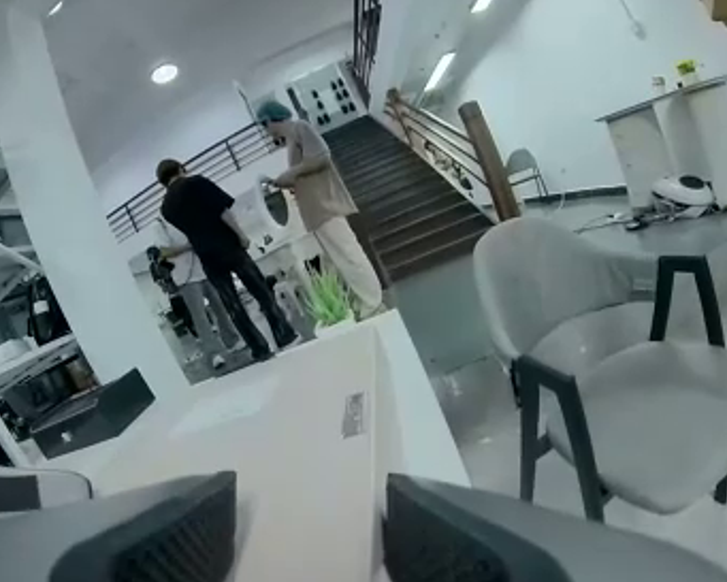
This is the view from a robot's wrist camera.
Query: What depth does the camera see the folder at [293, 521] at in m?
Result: ~0.09 meters
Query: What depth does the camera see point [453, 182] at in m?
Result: ~3.85 meters
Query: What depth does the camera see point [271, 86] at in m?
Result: ~6.38 meters
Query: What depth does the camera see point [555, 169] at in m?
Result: ~3.68 meters
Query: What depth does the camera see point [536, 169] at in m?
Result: ~4.04 meters
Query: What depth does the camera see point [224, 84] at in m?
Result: ~6.11 meters
